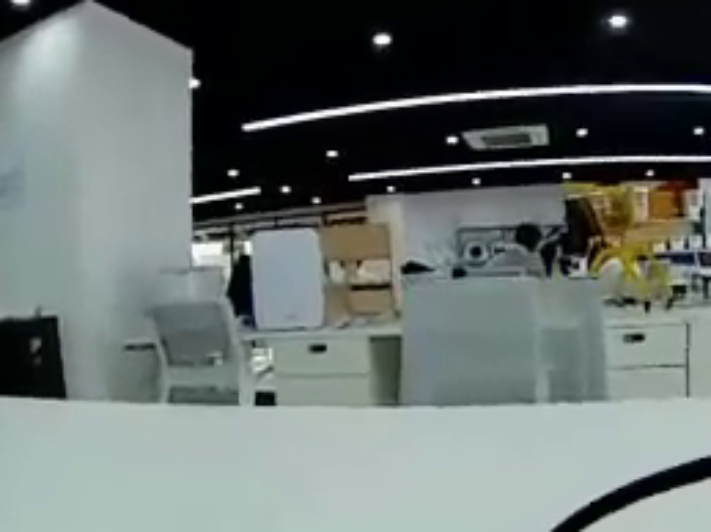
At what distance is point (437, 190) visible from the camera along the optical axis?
5575 mm

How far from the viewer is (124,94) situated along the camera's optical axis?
293.2 cm

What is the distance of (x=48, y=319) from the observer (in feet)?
7.861

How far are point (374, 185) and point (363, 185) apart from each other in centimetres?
10.5

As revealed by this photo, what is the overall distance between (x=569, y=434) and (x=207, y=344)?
200.7cm

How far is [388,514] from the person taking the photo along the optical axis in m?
0.416

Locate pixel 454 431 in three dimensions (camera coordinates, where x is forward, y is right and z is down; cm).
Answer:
(65.0, 11.4, 19.3)

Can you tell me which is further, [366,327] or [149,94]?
[149,94]

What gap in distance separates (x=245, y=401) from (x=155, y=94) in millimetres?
1946

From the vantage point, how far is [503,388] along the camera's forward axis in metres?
1.217

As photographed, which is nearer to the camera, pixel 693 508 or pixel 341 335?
pixel 693 508

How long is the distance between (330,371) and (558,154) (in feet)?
12.183

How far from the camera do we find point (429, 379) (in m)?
1.257

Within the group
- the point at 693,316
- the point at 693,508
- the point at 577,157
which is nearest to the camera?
the point at 693,508

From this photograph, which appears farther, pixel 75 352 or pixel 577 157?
pixel 577 157

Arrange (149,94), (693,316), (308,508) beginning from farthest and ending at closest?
1. (149,94)
2. (693,316)
3. (308,508)

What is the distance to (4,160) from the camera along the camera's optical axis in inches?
106.95

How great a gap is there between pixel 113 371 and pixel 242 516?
2578mm

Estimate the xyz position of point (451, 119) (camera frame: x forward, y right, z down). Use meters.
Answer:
(5.053, 0.843, -1.329)

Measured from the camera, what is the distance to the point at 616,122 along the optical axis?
16.702 feet

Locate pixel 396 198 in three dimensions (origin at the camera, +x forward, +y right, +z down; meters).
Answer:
(5.623, 0.395, -0.656)

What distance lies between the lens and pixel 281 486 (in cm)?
49.8

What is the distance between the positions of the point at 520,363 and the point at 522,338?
0.180ft
